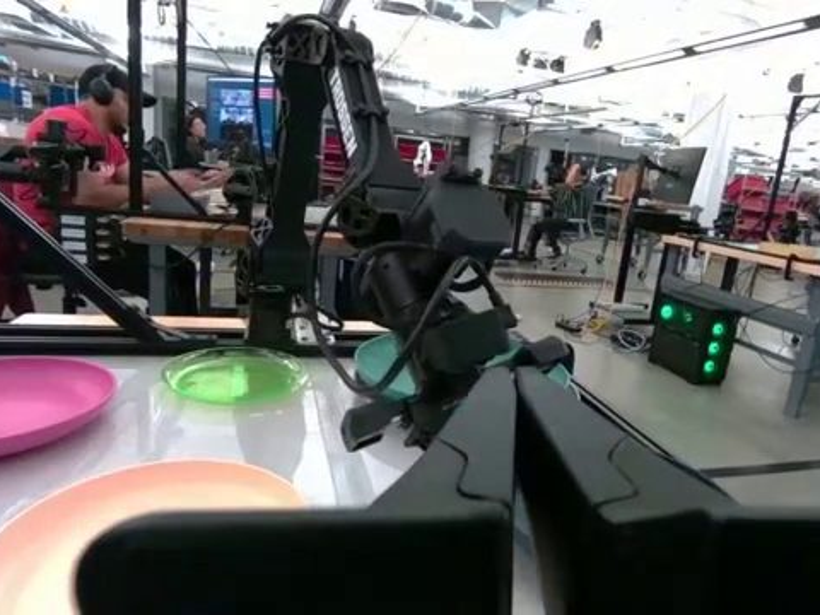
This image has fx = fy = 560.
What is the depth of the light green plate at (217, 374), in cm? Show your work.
Actual span ≈ 15.2 cm
Edges: (163, 379), (303, 372)
Span in the image = √((303 - 163)² + (379 - 372)²) = 140 px
Distance from the camera = focal length × actual span / span in the image = 560 × 15.2 / 140 = 60.8 cm
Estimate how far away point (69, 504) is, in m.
0.377
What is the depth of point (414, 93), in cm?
543.8
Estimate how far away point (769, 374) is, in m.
3.787
